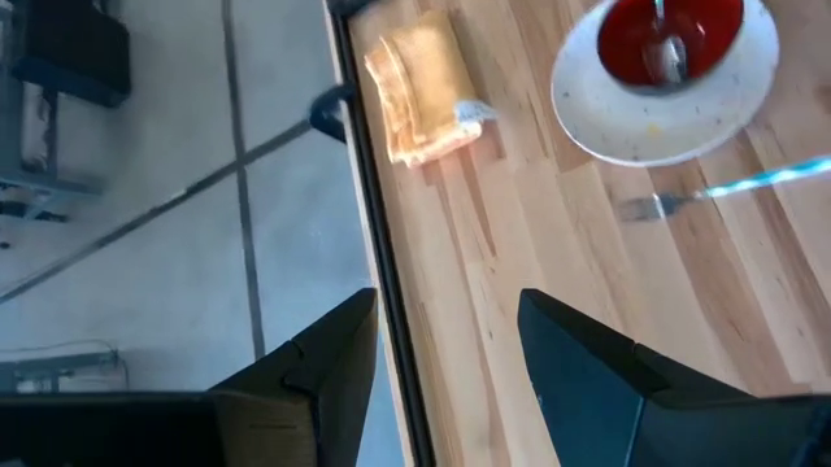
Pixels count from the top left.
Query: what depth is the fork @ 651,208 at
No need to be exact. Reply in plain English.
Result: Relative to the camera, the fork @ 651,208 sits at a depth of 42 cm.
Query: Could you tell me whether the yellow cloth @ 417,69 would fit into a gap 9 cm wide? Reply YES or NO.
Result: NO
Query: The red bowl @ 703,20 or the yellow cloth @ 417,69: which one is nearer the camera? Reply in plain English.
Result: From the camera's viewpoint, the closer of the red bowl @ 703,20 and the yellow cloth @ 417,69 is the red bowl.
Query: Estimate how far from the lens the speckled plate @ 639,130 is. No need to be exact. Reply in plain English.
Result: Relative to the camera, the speckled plate @ 639,130 sits at a depth of 44 cm.
